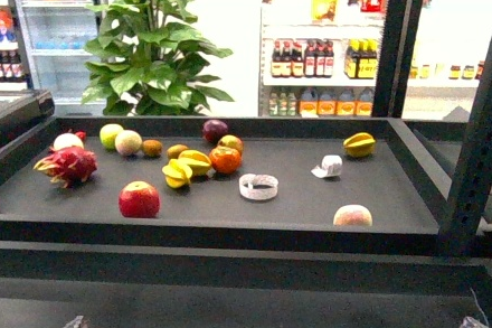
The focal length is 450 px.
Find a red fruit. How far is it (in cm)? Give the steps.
Position in the image: (71, 165)
Edge pixels: (50, 176), (93, 154)
Apparent size = √((93 - 50)² + (176 - 154)²) = 48 px
Physical size ≈ 13.3 cm
Depth = focal length · physical size / apparent size = 450 · 13.3 / 48 = 124.7 cm
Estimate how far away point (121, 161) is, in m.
1.360
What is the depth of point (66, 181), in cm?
119.0
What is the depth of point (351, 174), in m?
1.240
